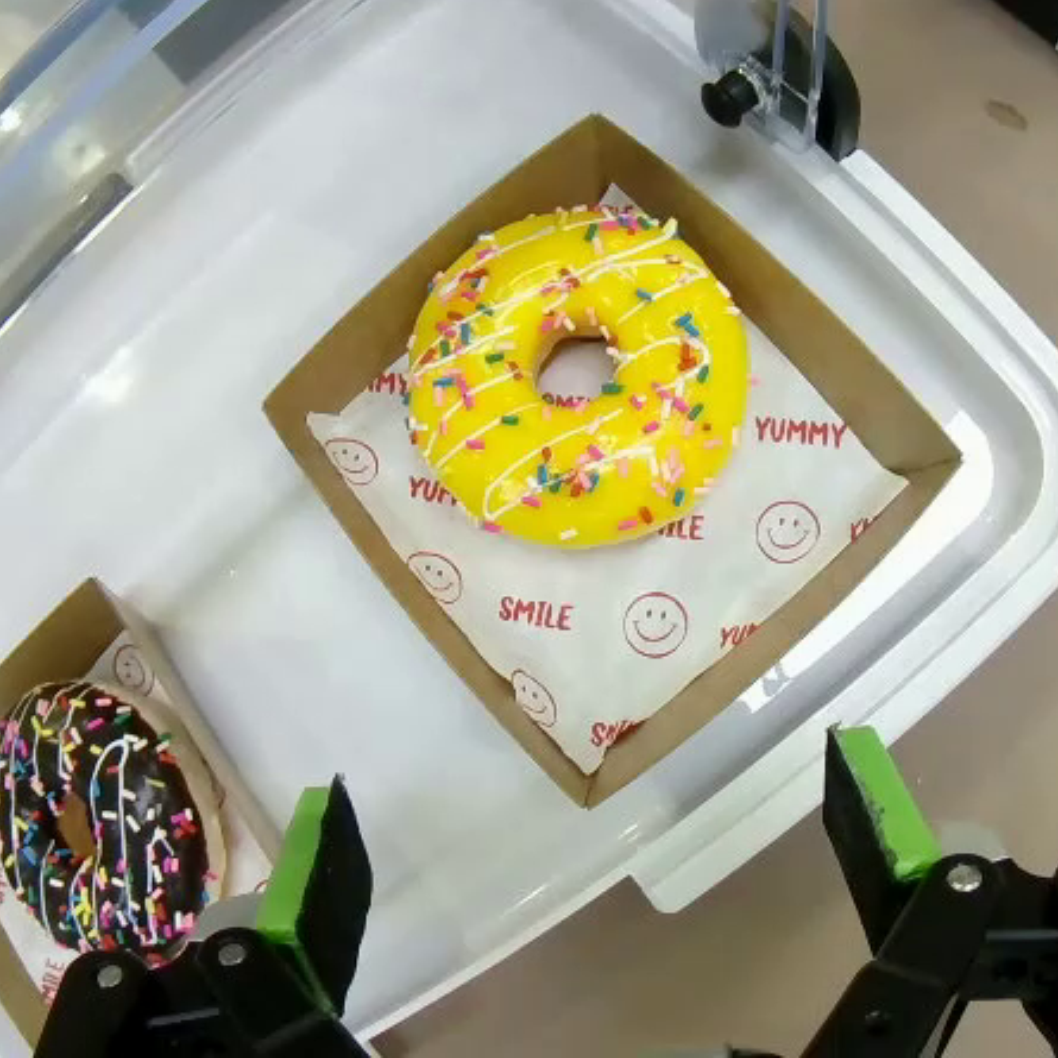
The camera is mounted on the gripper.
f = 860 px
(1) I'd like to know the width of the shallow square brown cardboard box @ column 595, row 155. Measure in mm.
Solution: approx. 134 mm
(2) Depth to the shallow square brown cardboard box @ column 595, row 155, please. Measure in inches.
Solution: approx. 9.5 in
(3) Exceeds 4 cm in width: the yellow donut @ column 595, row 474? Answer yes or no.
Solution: yes
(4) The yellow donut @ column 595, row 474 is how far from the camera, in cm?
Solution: approx. 21.1 cm
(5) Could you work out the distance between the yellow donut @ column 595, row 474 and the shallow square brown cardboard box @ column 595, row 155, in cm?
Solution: approx. 10.0 cm
